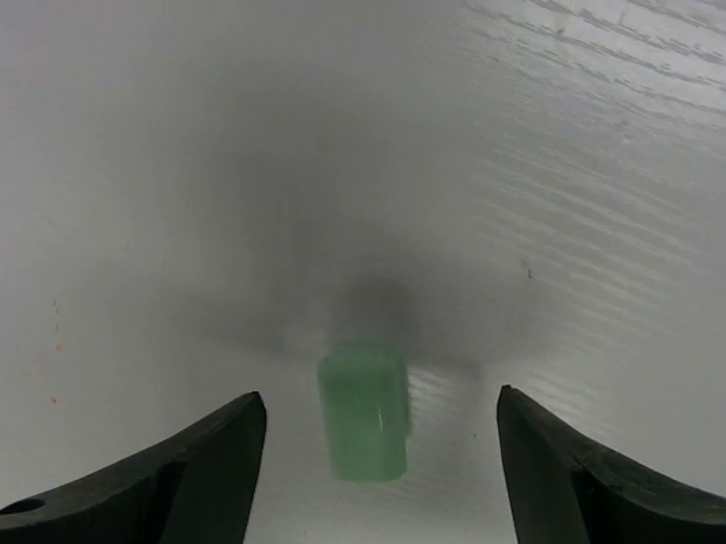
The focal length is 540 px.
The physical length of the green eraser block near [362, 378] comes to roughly 44 mm.
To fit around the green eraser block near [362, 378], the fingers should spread 27 mm.
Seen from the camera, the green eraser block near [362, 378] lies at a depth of 158 mm.
